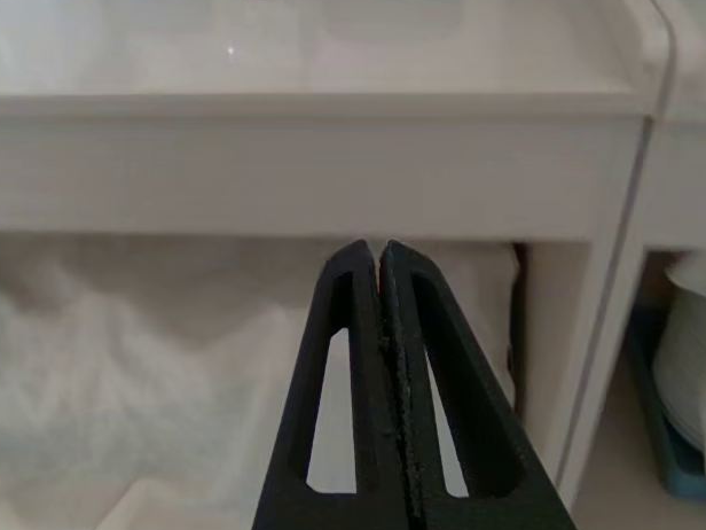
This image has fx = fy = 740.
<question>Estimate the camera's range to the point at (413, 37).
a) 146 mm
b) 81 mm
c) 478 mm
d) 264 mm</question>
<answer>c</answer>
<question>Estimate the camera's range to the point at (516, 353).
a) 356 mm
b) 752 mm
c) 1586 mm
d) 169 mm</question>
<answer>b</answer>
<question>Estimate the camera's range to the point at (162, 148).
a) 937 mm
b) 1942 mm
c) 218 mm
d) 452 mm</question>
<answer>d</answer>
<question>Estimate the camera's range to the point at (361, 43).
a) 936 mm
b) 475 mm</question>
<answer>b</answer>
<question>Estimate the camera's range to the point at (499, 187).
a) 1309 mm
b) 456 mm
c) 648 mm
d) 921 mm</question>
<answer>b</answer>
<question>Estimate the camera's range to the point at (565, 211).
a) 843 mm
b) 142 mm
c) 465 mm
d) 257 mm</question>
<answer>c</answer>
